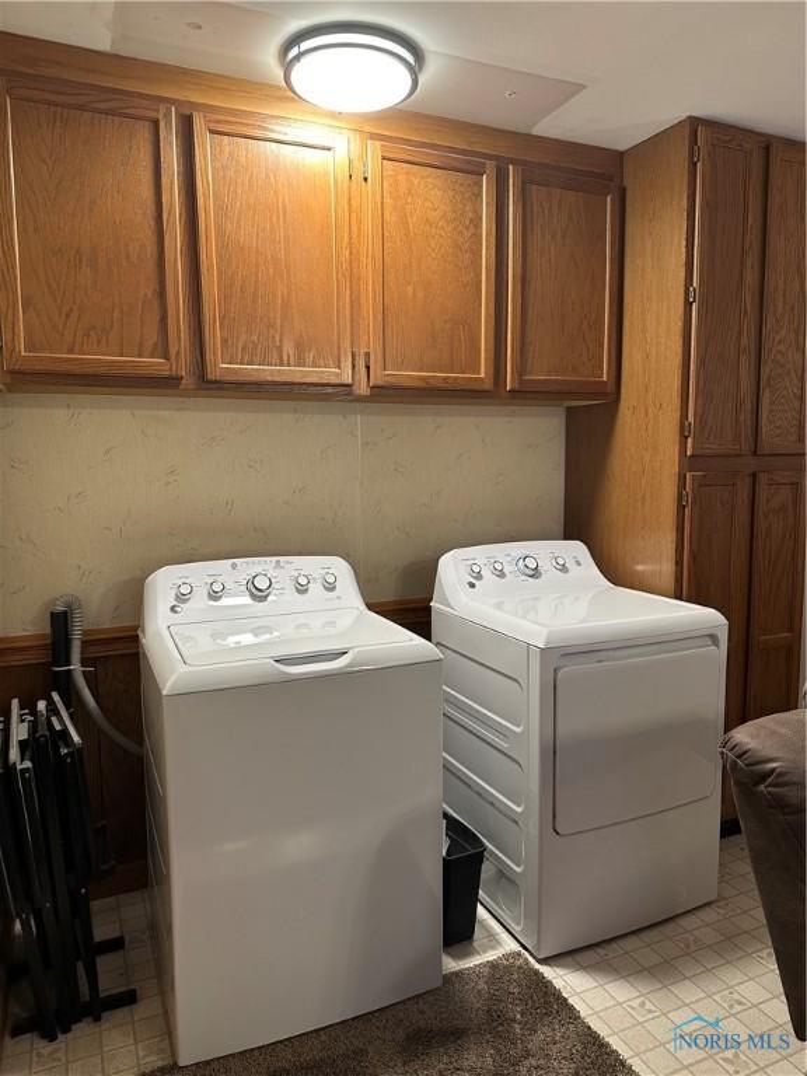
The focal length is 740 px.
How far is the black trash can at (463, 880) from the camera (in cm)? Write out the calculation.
Edges: (451, 813), (448, 948)
Physical size ≈ 38.3 cm
Size in the image = √((451 − 448)² + (948 − 813)²) = 135 px
Depth = focal length × physical size ÷ size in the image = 740 × 38.3 ÷ 135 = 209.9 cm
